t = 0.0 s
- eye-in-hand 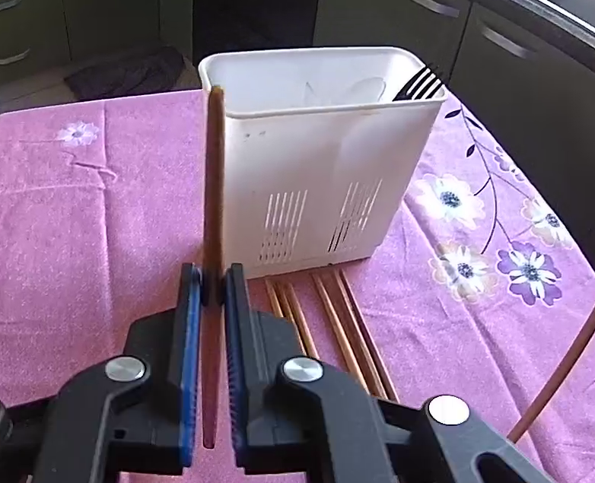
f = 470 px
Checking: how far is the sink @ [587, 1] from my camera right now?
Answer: 0.863 metres.
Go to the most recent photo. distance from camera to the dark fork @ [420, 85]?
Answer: 0.279 metres.
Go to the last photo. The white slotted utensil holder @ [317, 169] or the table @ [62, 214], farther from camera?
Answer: The table.
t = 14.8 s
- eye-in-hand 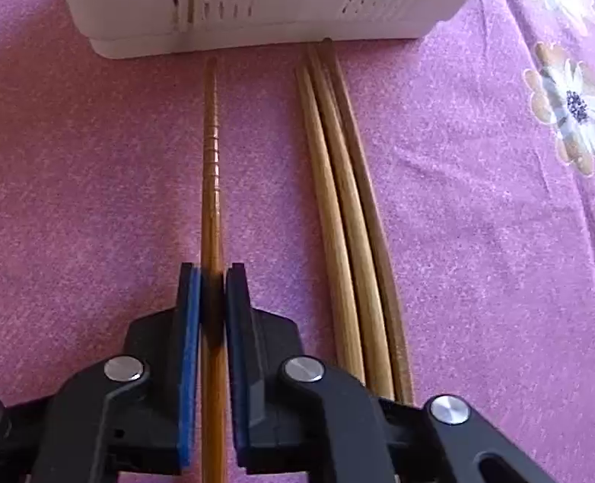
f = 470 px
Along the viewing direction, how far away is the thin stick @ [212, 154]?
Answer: 0.138 metres.
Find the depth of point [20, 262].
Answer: 0.121 metres.
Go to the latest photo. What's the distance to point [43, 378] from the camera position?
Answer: 0.118 metres.
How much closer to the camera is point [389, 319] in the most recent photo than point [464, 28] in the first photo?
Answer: 0.633 metres.
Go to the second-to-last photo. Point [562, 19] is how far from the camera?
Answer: 0.650 metres.
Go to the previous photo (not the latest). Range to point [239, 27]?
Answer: 1.333 metres.
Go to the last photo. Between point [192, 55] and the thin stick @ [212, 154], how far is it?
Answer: 0.037 metres.
